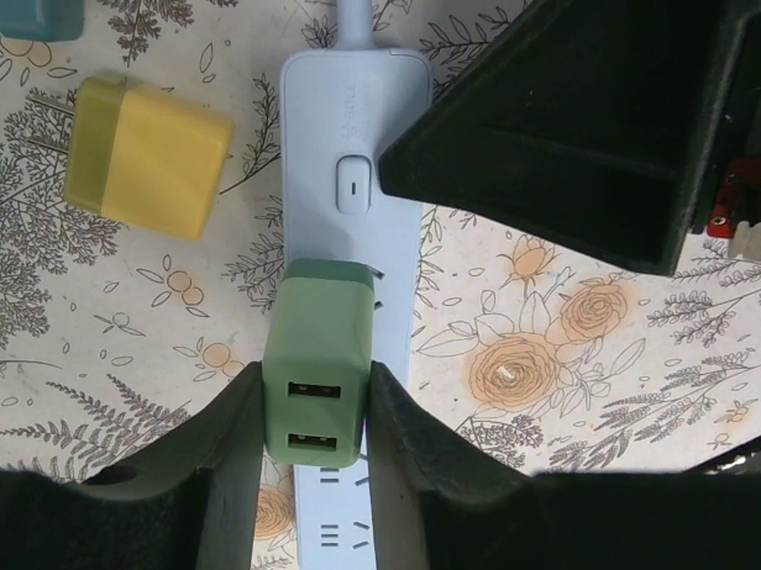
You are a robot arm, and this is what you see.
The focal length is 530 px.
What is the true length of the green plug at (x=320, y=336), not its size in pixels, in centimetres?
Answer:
5.7
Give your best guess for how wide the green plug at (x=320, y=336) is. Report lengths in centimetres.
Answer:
2.5
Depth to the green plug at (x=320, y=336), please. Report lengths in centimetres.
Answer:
12.6
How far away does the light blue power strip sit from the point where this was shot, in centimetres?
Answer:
14.9
